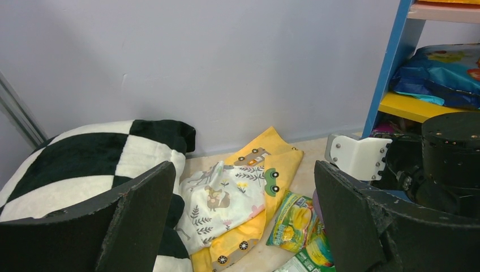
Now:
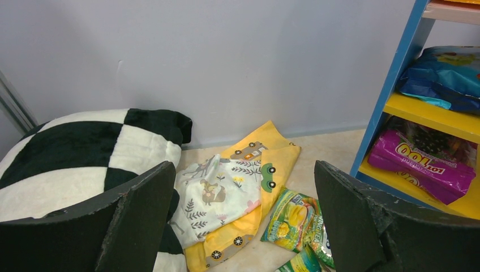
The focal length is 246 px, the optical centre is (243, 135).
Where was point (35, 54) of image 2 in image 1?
[45, 72]
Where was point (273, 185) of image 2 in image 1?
[276, 189]
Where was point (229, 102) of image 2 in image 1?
[231, 110]
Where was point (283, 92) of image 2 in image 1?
[283, 98]
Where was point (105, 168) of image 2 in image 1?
[112, 176]
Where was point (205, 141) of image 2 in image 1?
[209, 150]
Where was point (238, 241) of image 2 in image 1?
[243, 245]
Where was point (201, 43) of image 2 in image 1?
[201, 54]
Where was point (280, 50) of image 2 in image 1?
[278, 57]
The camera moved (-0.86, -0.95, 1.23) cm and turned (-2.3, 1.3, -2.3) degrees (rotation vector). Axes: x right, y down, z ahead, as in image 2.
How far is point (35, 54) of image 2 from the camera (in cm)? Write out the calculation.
Same point in image 1: (45, 72)
Lens distortion: small
Corrected for the turn = (45, 72) rotated by (2.3, -1.3, 2.3) degrees = (36, 52)
Shift in y = 52 - 54 = -2 px, too small to triangulate
Depth by eye ≈ 51.4 cm
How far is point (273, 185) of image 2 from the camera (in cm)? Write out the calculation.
Same point in image 1: (276, 189)
Lens distortion: small
Corrected for the turn = (276, 189) rotated by (2.3, -1.3, 2.3) degrees = (268, 180)
Shift in x = 268 - 273 = -5 px, too small to triangulate
Depth by eye ≈ 57.2 cm
